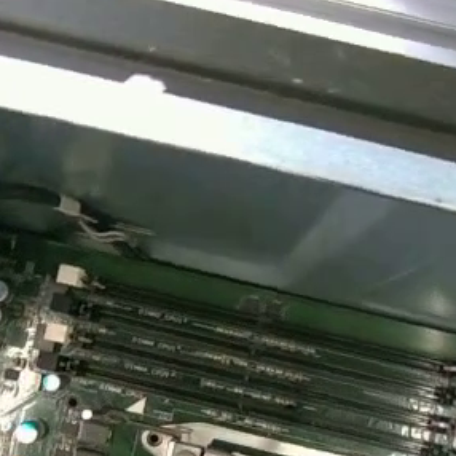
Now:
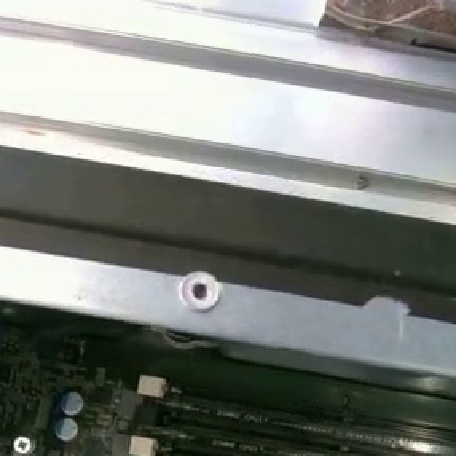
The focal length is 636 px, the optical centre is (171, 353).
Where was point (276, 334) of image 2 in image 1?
[42, 103]
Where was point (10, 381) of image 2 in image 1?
out of view
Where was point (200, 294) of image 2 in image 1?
out of view
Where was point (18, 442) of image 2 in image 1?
out of view
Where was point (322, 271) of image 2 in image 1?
[87, 49]
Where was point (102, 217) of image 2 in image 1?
out of view
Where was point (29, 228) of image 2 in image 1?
out of view
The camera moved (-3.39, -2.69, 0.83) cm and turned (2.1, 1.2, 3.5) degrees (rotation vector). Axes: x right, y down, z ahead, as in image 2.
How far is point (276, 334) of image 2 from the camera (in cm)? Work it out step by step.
Match in image 1: (42, 103)
Lens distortion: small
Without the rotation = (42, 103) rotated by (-2.1, -1.2, -3.5) degrees = (16, 137)
Parallax in x = 16 - 276 = -260 px
Pixels from centre = 16 - 171 = -155 px
Depth = (focal length × move right - pixels from centre × move ahead) / parallax = (636 × (-3.39) - (-155) × 0.83) / (-260) = (-2156.04 - (-128.65)) / (-260) = -2027.39 / (-260) = 7.8 cm
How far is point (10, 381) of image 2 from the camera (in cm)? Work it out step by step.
Match in image 1: out of view, so can't triangulate
Estimated depth ≈ 22.5 cm
